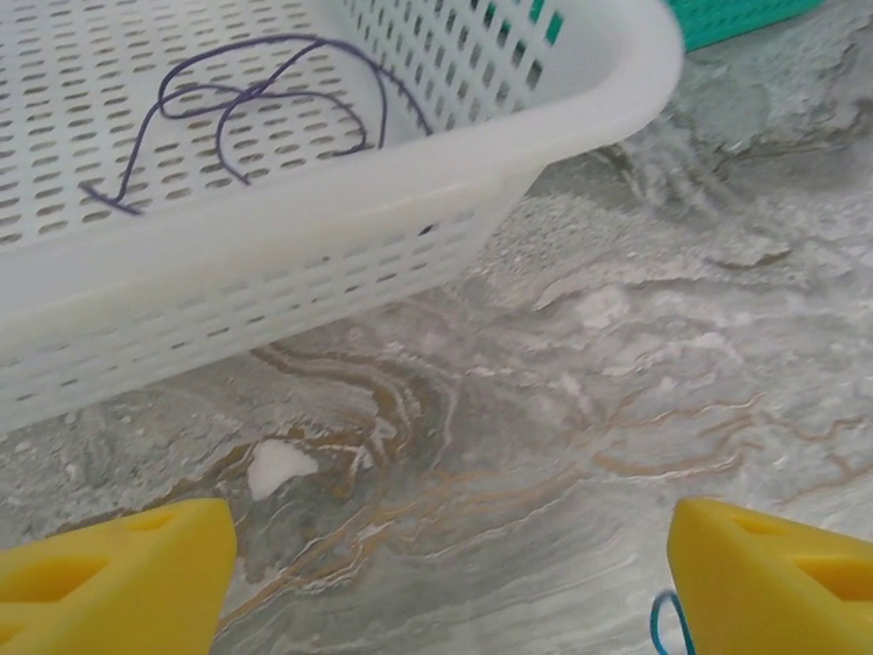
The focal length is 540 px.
- If we want the gripper closer to the teal basket at [711, 21], do we nudge it right or left?
- Right
- Without touching the camera, which way should the white basket at [116, 300] be moved sideways so that it's centred horizontally in the frame?
- Right
- Would the fingertips undershoot the teal basket at [711, 21] if the gripper advanced 10 centimetres?
- Yes
